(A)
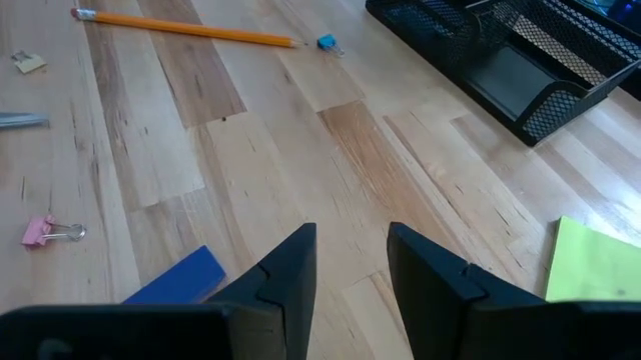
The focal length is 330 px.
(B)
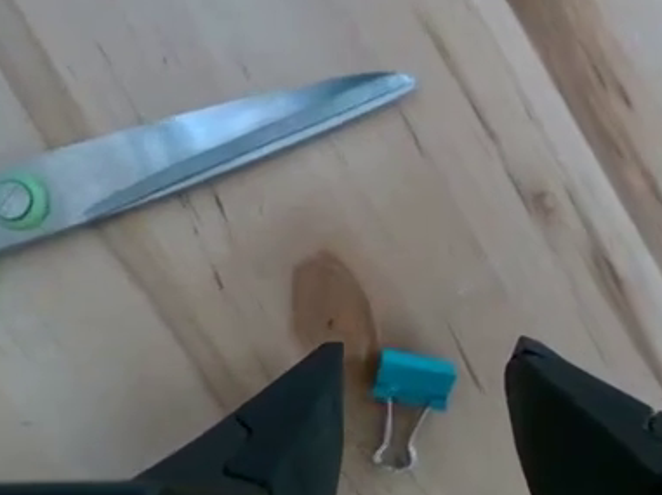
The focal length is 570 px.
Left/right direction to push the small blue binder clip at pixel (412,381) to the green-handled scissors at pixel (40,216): left.
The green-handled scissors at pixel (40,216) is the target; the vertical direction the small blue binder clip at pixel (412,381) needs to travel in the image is up.
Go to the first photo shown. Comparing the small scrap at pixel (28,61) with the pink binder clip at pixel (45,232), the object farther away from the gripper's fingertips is the small scrap.
